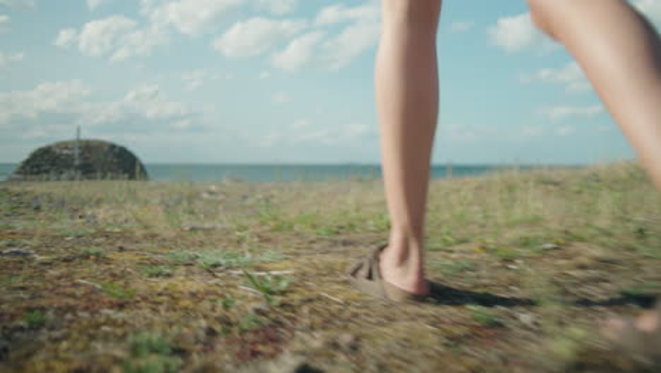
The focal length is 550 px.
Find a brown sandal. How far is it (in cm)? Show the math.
Location: (376, 281)
Edges: (353, 263), (418, 301)
Apparent size = sqrt((418 - 353)^2 + (301 - 263)^2) = 75 px
Actual size: about 12.5 cm
Depth = focal length * actual size / apparent size = 550 * 12.5 / 75 = 91.7 cm
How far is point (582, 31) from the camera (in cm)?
64.2
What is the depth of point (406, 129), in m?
0.825
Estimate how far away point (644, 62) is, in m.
0.606
